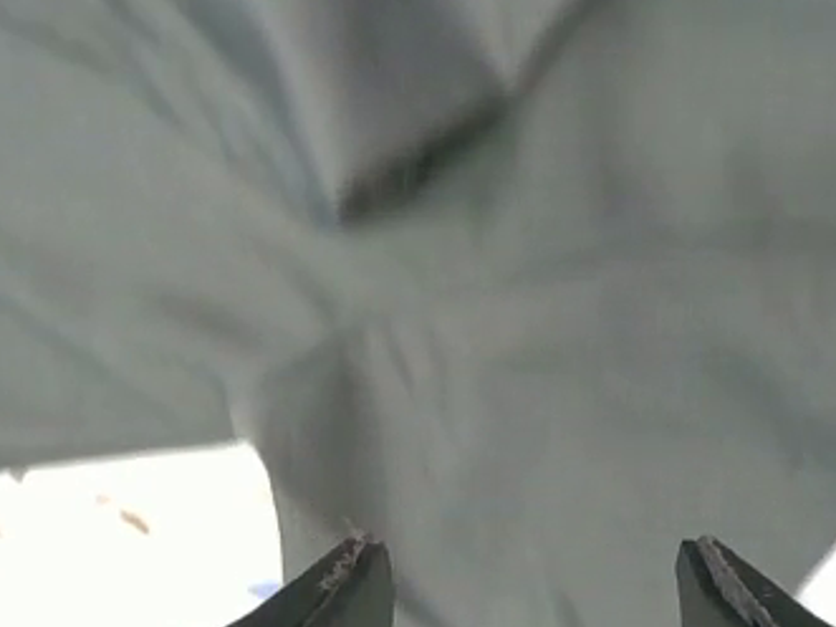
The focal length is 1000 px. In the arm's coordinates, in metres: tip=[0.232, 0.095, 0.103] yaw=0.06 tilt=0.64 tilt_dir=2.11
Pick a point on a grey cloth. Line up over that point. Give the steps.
Grey cloth: pixel (561, 175)
Where the gripper would land: (668, 389)
Offset right in the picture ≈ -0.025 m
Offset up in the picture ≈ 0.049 m
Picture right, in the arm's axes = (cos(yaw), sin(yaw)) = (cos(0.06), sin(0.06)) = (0.998, 0.060)
Picture up, in the arm's axes = (-sin(yaw), cos(yaw)) = (-0.060, 0.998)
Move = offset right · picture right + offset up · picture up = -0.025 · (0.998, 0.060) + 0.049 · (-0.060, 0.998) = (-0.028, 0.047) m
New position = tip + move = (0.232, 0.095) + (-0.028, 0.047) = (0.204, 0.142) m
Distance to move = √((-0.028)² + 0.047²) = 0.055 m
Lined up to begin with (within 0.02 m)? 0.055 ≥ 0.02, so no
